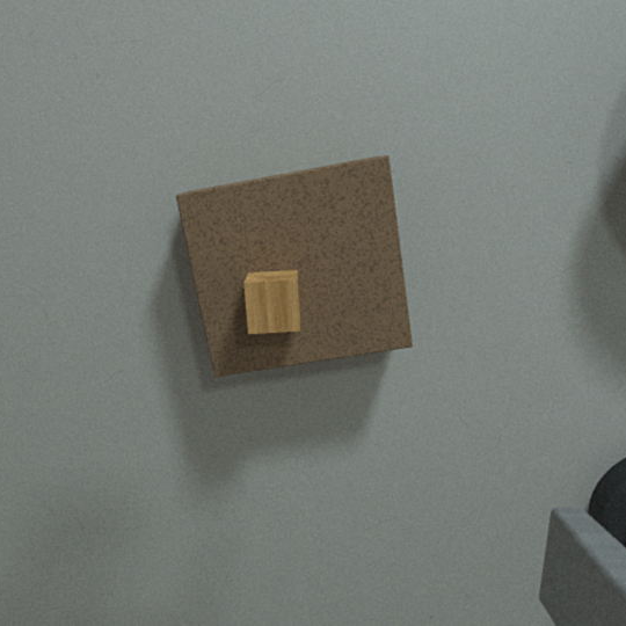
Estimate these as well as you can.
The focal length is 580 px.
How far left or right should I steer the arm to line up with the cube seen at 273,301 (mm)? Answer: 3 mm right.
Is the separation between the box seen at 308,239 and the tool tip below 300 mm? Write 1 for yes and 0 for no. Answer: 1
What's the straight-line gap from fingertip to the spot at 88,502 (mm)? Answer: 358 mm.
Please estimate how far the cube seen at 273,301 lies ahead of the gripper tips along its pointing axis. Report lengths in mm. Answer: 208 mm.
